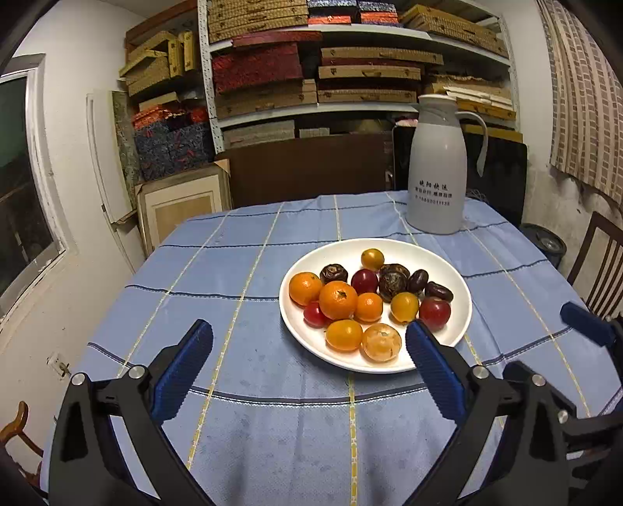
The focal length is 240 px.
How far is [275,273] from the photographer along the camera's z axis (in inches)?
16.05

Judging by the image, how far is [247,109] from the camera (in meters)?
1.025

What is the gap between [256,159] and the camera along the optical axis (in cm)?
115.0

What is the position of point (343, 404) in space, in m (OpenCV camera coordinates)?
(0.035, 0.148, 0.205)

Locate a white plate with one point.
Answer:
(442, 269)

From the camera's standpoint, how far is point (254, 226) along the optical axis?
583mm

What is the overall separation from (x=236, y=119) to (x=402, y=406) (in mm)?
1309

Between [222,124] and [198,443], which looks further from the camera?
[222,124]

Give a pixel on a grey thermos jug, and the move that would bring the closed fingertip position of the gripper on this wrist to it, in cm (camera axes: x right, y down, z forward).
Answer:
(436, 175), offset (25.4, -19.4, 27.8)

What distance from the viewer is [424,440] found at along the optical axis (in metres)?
0.154

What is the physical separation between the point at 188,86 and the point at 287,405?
1831 mm

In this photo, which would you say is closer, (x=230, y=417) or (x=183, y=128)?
(x=230, y=417)

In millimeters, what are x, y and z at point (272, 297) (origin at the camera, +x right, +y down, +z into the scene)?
(-54, 62, 356)

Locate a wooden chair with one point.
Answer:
(602, 269)

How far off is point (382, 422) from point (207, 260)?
0.426 metres

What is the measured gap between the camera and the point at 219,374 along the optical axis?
0.803 feet

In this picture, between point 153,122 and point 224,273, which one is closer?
point 224,273

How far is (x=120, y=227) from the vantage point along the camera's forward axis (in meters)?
1.101

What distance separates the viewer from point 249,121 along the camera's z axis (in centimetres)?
108.1

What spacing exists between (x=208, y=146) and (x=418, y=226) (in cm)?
120.6
